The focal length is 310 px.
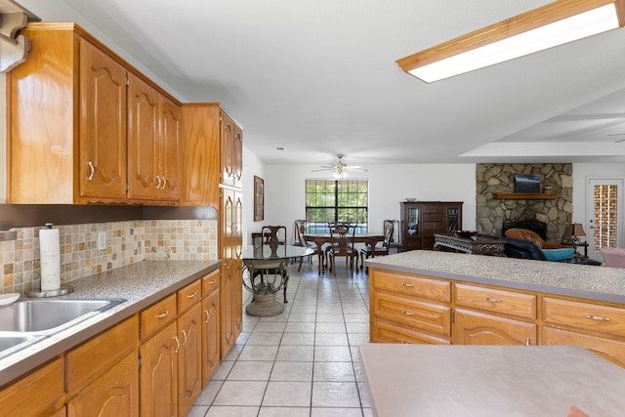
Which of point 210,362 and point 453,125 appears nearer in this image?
point 210,362

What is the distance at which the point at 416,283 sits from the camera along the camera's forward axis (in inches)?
85.5

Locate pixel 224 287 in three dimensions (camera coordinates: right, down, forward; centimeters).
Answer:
(-72, 64, 249)

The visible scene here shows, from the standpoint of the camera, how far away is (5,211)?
1350 mm

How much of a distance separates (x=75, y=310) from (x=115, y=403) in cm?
45

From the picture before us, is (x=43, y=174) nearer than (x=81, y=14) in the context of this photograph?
Yes

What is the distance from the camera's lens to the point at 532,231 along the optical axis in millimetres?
6656

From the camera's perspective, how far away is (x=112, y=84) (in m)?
1.57

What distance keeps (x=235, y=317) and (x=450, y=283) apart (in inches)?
74.2

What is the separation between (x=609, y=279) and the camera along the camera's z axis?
1.77 m

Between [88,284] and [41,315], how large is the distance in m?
0.33

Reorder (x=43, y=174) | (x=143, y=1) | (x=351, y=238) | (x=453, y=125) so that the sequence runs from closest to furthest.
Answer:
(x=43, y=174), (x=143, y=1), (x=453, y=125), (x=351, y=238)

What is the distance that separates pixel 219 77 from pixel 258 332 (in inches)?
96.2

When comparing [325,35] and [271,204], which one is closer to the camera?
[325,35]

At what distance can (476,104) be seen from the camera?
128 inches

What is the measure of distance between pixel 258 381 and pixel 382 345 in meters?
1.70

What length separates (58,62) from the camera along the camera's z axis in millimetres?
1318

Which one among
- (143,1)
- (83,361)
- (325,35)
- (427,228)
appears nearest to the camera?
(83,361)

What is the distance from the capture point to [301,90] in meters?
2.85

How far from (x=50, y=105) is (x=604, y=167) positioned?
9.78m

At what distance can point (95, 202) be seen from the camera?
1474 millimetres

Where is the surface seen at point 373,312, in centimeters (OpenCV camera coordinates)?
(48, 82, 242)

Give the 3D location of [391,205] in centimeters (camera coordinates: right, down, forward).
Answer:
(191, -7, 745)
